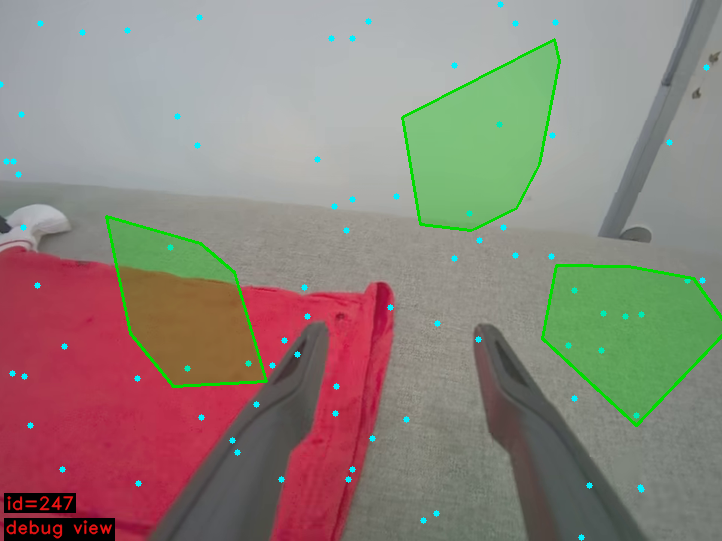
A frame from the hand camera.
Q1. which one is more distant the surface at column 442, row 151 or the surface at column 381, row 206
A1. The surface at column 381, row 206

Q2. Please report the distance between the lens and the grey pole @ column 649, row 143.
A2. 0.40 metres

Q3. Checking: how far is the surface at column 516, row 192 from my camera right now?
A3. 0.47 metres

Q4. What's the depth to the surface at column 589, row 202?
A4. 0.46 metres

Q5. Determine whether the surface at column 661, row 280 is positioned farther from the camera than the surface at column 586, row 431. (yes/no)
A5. Yes

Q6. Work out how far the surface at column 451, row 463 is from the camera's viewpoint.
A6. 0.17 metres

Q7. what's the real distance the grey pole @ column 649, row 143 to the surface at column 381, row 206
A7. 0.34 metres

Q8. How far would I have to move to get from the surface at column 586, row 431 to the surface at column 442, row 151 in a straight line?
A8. 0.37 metres

